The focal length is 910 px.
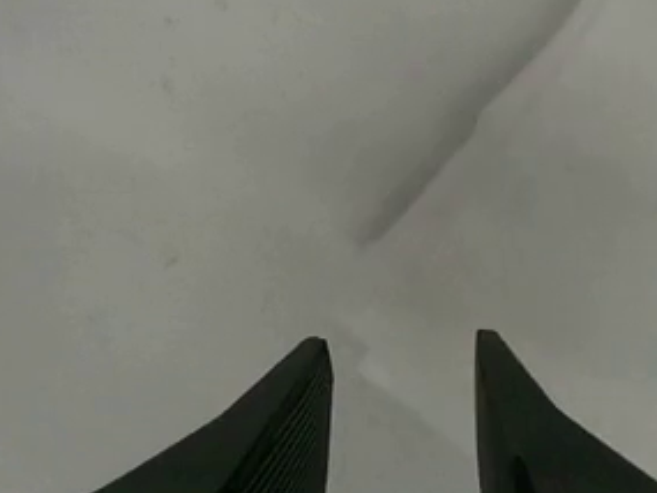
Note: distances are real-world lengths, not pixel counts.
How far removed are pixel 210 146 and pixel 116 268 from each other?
0.05 meters

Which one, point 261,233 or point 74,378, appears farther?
point 74,378

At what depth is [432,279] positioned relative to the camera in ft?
0.71

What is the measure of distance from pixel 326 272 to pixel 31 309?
0.309 ft

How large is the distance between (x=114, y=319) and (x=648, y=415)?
144 millimetres

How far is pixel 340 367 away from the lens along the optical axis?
0.23m

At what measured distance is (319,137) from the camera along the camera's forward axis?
22.2 centimetres

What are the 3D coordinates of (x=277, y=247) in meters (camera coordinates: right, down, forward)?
(-0.012, 0.000, 0.231)

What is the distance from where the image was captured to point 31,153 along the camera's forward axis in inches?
10.24

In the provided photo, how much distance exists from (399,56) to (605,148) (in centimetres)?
5.2

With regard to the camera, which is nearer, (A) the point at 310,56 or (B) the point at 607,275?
(B) the point at 607,275

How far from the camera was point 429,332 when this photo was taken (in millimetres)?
217

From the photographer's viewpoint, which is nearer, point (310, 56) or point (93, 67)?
point (310, 56)

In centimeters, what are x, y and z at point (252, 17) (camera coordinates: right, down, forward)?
(-1.8, -5.6, 22.5)

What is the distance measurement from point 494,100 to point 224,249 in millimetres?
81

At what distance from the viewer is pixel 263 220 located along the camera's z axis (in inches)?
9.14

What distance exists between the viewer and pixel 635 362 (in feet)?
0.65

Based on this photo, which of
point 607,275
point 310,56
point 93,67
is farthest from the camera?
point 93,67

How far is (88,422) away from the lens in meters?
0.27

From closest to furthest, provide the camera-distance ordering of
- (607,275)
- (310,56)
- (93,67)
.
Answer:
(607,275), (310,56), (93,67)

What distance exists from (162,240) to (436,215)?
3.03 inches

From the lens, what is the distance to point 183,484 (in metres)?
0.09

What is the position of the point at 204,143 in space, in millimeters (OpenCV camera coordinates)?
(-31, -26, 236)
